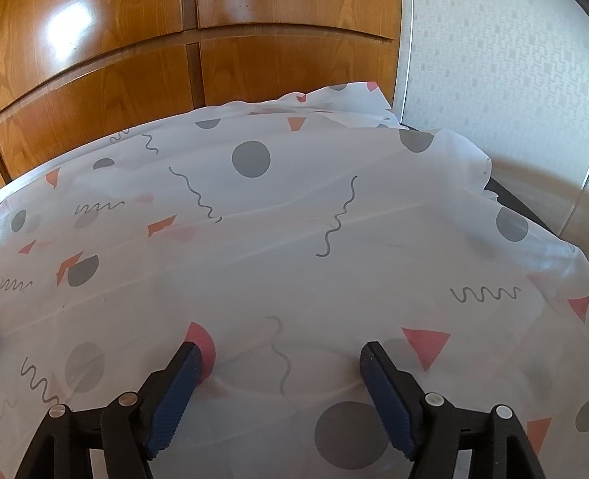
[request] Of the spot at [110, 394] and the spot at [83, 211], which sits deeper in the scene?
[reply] The spot at [83, 211] is the farther one.
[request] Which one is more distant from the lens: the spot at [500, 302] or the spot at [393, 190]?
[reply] The spot at [393, 190].
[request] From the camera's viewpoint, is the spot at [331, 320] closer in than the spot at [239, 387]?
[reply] no
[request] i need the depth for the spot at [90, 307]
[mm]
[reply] 125 mm or so.
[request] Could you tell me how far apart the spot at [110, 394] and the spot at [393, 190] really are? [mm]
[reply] It comes to 233 mm.
